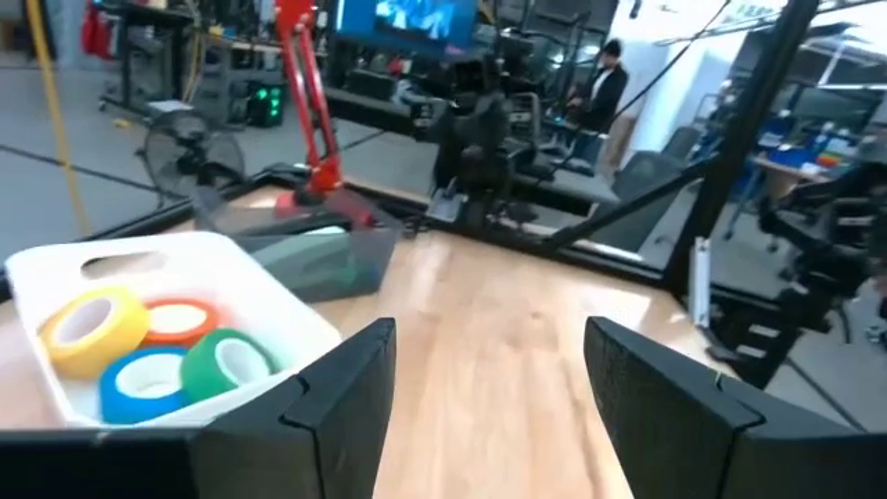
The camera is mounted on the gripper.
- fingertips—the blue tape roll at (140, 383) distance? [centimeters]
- Right now, the blue tape roll at (140, 383) is 29.6 cm from the gripper tips.
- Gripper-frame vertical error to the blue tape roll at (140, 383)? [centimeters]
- The up/down offset of the blue tape roll at (140, 383) from the tool axis, in the tool frame, is 12.8 cm down.
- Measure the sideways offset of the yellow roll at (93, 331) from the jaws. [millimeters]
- The lateral move that lines the hand up with the yellow roll at (93, 331) is 253 mm to the left.
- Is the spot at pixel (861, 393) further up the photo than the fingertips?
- No.
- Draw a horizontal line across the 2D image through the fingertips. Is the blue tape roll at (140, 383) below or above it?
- In the 2D image, the blue tape roll at (140, 383) is below the fingertips.
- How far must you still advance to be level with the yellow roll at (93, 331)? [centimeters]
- The gripper's remaining advance to be level with the yellow roll at (93, 331) is 17.0 cm.
